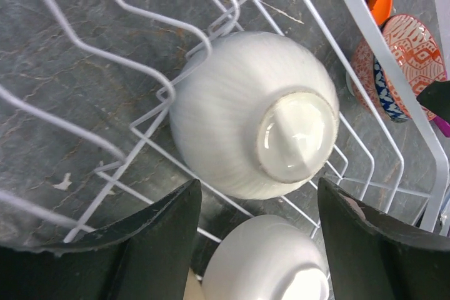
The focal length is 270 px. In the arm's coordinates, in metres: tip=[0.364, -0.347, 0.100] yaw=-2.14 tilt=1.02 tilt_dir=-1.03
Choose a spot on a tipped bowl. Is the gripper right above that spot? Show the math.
Tipped bowl: pixel (255, 112)
Spot straight below the gripper: (253, 183)
Error right in the picture ≈ -0.008 m
Error up in the picture ≈ 0.038 m
Picture right, in the arm's axes = (cos(yaw), sin(yaw)) = (cos(-2.14), sin(-2.14)) = (-0.539, -0.842)
Picture up, in the arm's axes = (-sin(yaw), cos(yaw)) = (0.842, -0.539)
Move = error right · picture right + error up · picture up = -0.008 · (-0.539, -0.842) + 0.038 · (0.842, -0.539) = (0.036, -0.014) m
New position = tip + move = (0.364, -0.347) + (0.036, -0.014) = (0.400, -0.361) m
Length of the move = √(0.036² + (-0.014)²) = 0.039 m
Lined up (within 0.02 m)? 0.039 ≥ 0.02, so no
